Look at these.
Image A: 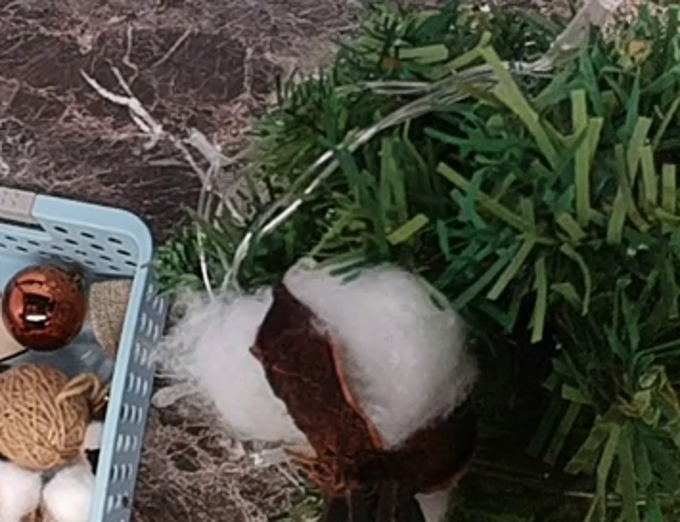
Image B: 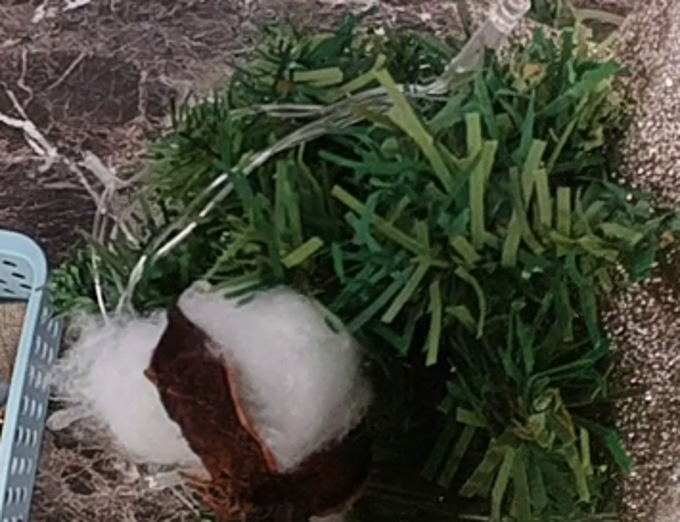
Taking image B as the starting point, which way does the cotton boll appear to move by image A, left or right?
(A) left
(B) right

B

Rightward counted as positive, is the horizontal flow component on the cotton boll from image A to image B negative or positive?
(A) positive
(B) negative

B

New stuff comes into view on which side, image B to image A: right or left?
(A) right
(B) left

B

